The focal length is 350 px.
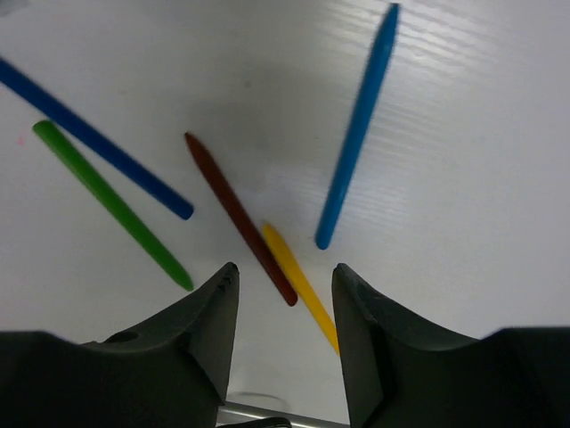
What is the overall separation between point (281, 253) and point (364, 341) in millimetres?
117

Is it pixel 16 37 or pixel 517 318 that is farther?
pixel 517 318

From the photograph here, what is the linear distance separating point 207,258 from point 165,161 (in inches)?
2.39

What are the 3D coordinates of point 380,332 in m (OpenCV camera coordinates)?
(0.020, 0.025, 0.076)

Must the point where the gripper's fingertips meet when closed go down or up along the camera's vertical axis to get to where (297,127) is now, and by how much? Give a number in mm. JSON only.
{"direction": "up", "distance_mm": 64}

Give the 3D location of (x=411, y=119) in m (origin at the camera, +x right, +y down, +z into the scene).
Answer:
(0.055, -0.044, 0.157)

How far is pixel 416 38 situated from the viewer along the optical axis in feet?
0.461

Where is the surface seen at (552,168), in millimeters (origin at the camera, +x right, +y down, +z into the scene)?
(128, -23, 168)

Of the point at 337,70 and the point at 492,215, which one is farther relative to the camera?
the point at 492,215

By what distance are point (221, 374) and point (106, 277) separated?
0.139 meters

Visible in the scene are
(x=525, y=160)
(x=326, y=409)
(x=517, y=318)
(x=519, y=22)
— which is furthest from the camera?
(x=326, y=409)

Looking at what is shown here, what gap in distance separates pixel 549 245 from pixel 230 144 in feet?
0.593

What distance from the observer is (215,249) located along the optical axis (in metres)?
0.198

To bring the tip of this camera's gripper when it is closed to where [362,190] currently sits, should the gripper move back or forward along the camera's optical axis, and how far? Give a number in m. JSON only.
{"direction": "forward", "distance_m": 0.028}

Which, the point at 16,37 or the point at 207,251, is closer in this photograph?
the point at 16,37

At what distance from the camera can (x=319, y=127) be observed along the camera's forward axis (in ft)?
0.527

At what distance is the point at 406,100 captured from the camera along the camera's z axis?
0.153 metres

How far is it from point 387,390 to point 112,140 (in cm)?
15.9

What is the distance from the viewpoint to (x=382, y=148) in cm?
16.5

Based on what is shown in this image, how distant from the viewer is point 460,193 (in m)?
0.176

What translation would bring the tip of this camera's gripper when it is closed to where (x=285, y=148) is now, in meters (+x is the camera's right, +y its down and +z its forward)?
(0.000, -0.055, 0.018)

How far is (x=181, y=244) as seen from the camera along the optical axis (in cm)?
19.7

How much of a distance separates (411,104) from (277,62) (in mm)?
62

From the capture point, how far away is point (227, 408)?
277mm

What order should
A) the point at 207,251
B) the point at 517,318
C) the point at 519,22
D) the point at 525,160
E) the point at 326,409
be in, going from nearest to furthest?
the point at 519,22 → the point at 525,160 → the point at 207,251 → the point at 517,318 → the point at 326,409

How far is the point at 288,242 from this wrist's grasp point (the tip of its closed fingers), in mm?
47

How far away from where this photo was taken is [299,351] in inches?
9.54
